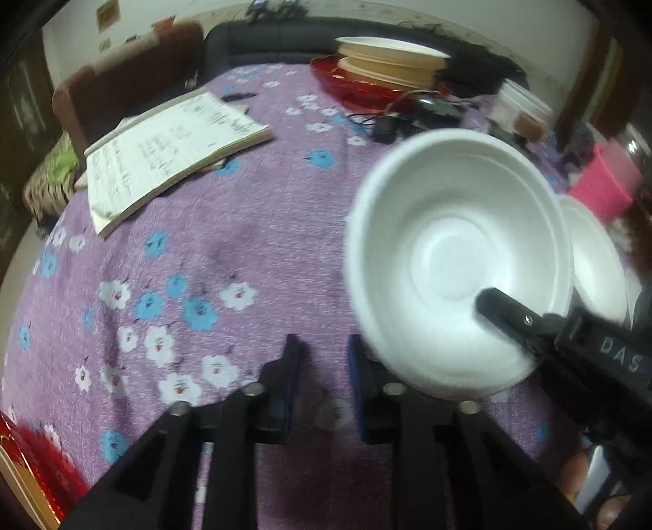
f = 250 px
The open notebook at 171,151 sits 19 centimetres from the camera.
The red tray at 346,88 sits 24 centimetres from the camera.
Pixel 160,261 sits 14 centimetres from the camera.
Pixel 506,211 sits 12 centimetres from the camera.
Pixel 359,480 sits 9 centimetres from the camera.
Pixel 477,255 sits 14 centimetres from the camera.
